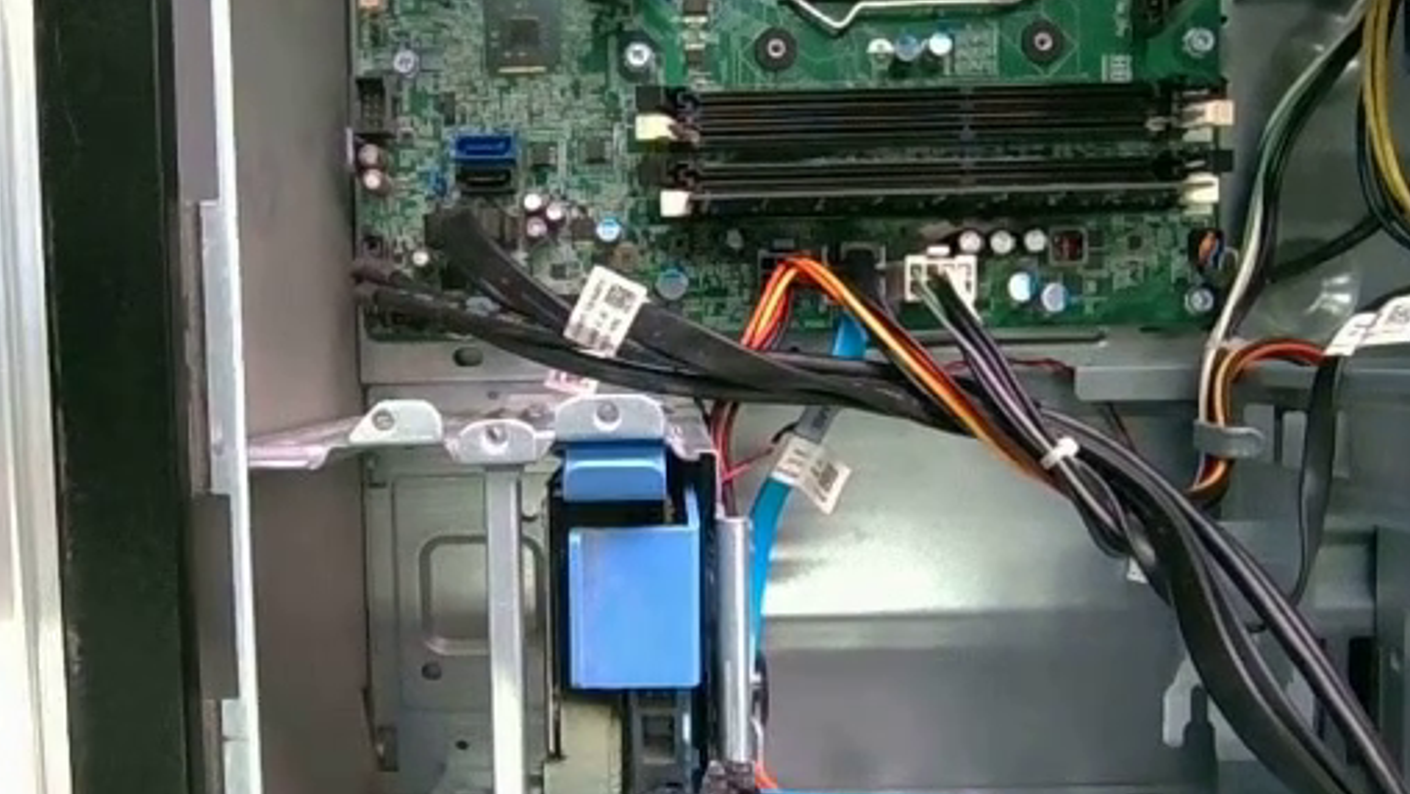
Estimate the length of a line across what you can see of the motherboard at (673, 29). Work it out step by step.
True size ≈ 24.2 cm
Edges: (356, 29), (1219, 29)
Size in the image = 1219 − 356 = 863 px
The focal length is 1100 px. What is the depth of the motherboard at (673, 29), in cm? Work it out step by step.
Distance from the camera = focal length × true size / size in the image = 1100 × 24.2 / 863 = 30.8 cm
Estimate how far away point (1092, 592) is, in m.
0.331
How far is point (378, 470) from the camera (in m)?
0.331
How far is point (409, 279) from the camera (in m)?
0.283
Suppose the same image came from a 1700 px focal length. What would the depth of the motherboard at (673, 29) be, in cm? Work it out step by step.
Distance from the camera = focal length × true size / size in the image = 1700 × 24.2 / 863 = 47.7 cm
